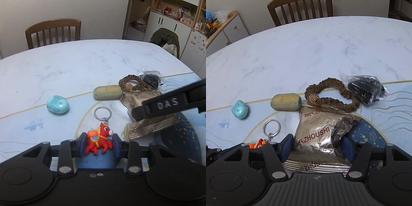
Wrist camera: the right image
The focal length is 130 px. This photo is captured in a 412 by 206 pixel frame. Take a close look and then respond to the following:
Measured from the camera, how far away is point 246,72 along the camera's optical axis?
11.41 inches

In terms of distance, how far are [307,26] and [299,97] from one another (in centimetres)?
26.6

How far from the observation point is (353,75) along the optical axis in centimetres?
21.7

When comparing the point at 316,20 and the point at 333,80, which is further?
the point at 316,20

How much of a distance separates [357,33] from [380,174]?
32.8cm

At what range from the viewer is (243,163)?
2.47 inches

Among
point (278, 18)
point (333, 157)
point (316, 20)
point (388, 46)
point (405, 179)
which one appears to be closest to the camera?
point (405, 179)

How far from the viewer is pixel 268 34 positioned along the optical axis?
37.0cm

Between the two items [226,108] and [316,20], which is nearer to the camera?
[226,108]

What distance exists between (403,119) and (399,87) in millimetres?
60

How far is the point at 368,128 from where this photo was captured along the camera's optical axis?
6.50 inches

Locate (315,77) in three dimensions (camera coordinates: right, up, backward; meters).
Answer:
(0.012, 0.046, -0.231)

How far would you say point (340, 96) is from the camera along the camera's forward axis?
0.652 ft

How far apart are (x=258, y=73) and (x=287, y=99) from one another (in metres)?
0.129

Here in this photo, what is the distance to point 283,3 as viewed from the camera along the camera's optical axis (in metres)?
0.703

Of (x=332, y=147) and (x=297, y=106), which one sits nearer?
(x=332, y=147)

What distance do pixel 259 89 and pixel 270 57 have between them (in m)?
0.094

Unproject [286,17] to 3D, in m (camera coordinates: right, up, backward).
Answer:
(-0.181, 0.645, -0.820)

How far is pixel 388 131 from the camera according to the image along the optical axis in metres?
0.155

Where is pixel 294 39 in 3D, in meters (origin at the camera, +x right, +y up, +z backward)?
(-0.039, 0.165, -0.314)

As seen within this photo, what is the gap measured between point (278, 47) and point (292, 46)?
4.1 cm

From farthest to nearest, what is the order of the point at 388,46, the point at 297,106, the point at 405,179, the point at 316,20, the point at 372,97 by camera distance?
1. the point at 316,20
2. the point at 388,46
3. the point at 297,106
4. the point at 372,97
5. the point at 405,179

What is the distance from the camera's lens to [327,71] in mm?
233
